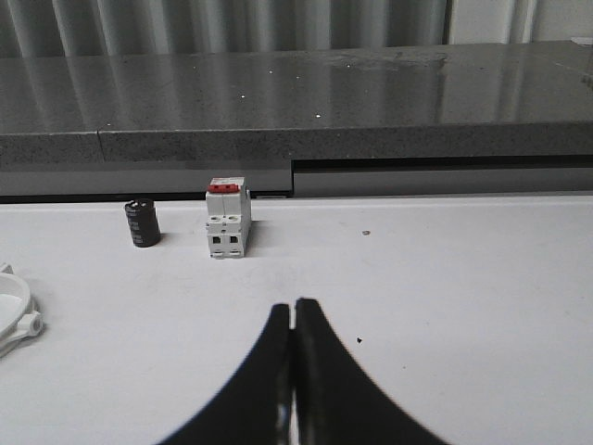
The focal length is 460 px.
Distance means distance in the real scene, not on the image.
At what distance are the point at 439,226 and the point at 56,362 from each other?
391 millimetres

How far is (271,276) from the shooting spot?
44.1cm

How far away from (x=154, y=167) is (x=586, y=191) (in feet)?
1.764

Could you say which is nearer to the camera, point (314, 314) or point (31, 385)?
point (314, 314)

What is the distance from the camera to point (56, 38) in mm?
1087

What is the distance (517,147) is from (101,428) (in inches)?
19.33

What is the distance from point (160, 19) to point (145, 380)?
35.99 inches

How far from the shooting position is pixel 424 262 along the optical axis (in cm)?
45.0

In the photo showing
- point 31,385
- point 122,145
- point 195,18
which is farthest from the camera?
point 195,18

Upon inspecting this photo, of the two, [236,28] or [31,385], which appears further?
[236,28]

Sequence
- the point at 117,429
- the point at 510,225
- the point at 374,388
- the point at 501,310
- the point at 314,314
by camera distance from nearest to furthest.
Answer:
1. the point at 374,388
2. the point at 314,314
3. the point at 117,429
4. the point at 501,310
5. the point at 510,225

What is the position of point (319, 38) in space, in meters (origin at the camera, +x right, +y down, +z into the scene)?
(0.058, -0.394, 1.043)

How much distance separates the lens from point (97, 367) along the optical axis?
34.8 cm

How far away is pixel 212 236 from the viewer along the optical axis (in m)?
0.458

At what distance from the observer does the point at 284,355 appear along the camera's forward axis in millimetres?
86

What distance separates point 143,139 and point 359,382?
0.514 meters

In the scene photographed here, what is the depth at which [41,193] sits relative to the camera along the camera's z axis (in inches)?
23.83

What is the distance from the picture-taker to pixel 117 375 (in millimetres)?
340

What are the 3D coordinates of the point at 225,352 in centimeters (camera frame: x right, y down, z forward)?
(-5.3, 10.9, 35.5)

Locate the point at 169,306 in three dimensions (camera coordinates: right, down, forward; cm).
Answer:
(-11.1, 8.4, 40.7)

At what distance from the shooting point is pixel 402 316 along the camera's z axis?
38.3 centimetres

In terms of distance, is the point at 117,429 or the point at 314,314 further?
the point at 117,429

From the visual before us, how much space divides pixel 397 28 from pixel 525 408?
919mm
